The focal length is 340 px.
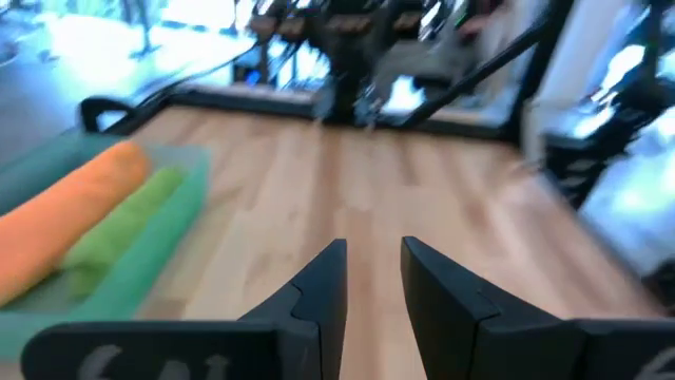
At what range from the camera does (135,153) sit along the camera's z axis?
1.311ft

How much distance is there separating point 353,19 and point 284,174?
8.98 inches

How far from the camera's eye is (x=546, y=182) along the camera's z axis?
60.8 cm

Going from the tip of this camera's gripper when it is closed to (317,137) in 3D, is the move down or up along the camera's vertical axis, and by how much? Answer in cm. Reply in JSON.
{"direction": "up", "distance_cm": 12.1}

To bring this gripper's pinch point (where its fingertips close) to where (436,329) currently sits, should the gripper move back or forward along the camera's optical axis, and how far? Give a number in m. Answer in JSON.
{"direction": "back", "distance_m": 0.033}

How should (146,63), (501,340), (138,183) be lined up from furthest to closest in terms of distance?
(146,63) > (138,183) > (501,340)

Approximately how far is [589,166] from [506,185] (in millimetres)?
233

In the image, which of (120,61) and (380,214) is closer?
(380,214)

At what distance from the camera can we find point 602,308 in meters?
0.36

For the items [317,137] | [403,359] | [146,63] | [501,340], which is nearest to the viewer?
[501,340]

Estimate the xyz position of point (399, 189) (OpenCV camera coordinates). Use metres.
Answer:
(0.088, -0.006, 0.514)

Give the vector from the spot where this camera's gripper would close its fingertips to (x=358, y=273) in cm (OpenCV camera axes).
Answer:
(0.8, 6.4, 24.3)

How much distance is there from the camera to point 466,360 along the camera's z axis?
6.2 cm

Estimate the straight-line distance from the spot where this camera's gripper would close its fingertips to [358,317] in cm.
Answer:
21.6

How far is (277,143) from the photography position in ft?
1.93

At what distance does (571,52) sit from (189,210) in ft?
10.74

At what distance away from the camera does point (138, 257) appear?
27.8cm

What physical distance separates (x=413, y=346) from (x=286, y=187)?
0.875ft

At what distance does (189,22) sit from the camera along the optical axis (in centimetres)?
320.4

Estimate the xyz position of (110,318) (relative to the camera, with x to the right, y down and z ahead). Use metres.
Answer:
(-0.165, 0.090, 0.243)

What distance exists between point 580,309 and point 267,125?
0.55 meters

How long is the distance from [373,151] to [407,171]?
8.1 cm

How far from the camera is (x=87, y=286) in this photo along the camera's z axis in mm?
280

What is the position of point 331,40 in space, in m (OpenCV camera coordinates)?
(-0.011, -0.201, 0.447)

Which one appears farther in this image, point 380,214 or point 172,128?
point 172,128

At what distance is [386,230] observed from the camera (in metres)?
0.42
